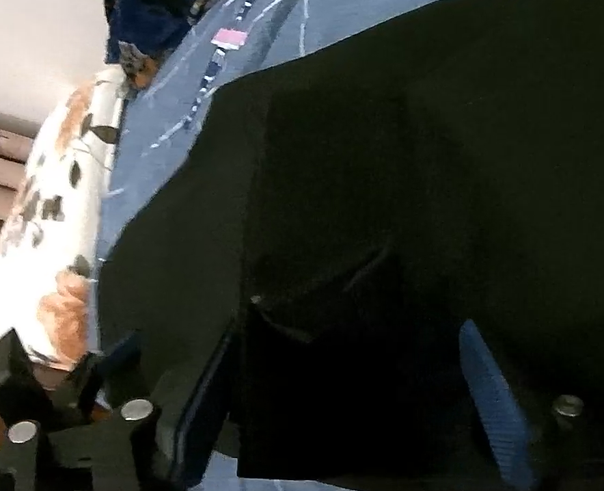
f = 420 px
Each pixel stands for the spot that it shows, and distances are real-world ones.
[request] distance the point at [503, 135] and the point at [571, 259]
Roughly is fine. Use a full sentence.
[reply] A straight line from the point at [503, 135] to the point at [571, 259] would be 44 mm long.
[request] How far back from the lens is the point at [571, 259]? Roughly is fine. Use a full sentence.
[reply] Seen from the camera, the point at [571, 259] lies at a depth of 94 mm.
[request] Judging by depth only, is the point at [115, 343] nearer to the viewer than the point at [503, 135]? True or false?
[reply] false
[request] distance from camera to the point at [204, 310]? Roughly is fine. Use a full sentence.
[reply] The z-distance from the camera to the point at [204, 310] is 257 mm.
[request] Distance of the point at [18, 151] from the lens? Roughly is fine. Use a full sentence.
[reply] From the viewpoint of this photo, the point at [18, 151] is 962 mm away.
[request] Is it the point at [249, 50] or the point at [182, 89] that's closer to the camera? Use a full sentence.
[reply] Of the point at [249, 50] and the point at [182, 89], the one in front from the camera's view is the point at [249, 50].
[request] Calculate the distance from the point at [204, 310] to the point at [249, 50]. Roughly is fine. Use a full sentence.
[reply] As the crow flies, the point at [204, 310] to the point at [249, 50] is 183 mm.
